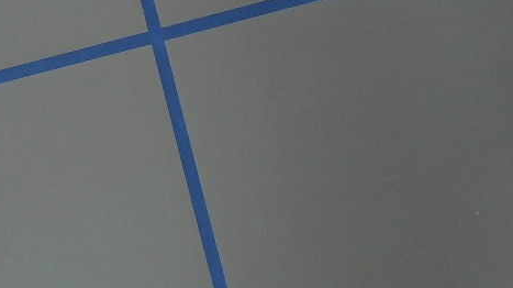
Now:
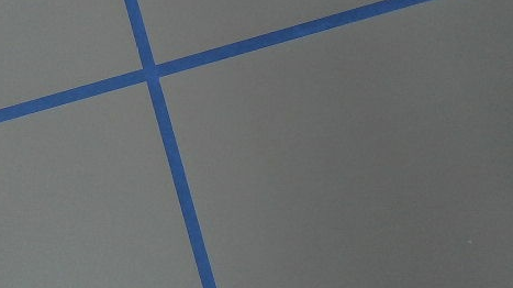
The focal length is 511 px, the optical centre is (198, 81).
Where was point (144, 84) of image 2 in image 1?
[149, 47]
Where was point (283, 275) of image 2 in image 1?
[287, 244]
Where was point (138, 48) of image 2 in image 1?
[144, 11]
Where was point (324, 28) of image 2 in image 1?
out of view
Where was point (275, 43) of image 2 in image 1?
[284, 8]
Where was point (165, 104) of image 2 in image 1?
[170, 69]
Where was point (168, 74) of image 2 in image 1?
[174, 37]
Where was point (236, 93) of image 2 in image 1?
[243, 59]
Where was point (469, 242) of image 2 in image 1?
[476, 215]
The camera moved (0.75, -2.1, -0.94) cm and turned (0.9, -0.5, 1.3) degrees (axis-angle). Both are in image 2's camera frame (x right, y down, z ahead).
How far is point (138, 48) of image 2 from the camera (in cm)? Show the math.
Match in image 1: (144, 11)
Lens distortion: small
Without the rotation = (144, 11) rotated by (-0.9, 0.5, -1.3) degrees = (147, 20)
Parallax in y = 20 - 48 = -28 px
Pixels from centre = 20 - 81 = -61 px
Depth = (focal length × move down - pixels from centre × move ahead) / parallax = (511 × (-2.1) - (-61) × (-0.94)) / (-28) = (-1073.1 - 57.34) / (-28) = -1130.44 / (-28) = 40.4 cm
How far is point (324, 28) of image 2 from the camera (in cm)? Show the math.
Match in image 1: out of view, so can't triangulate
Depth ≈ 39.8 cm
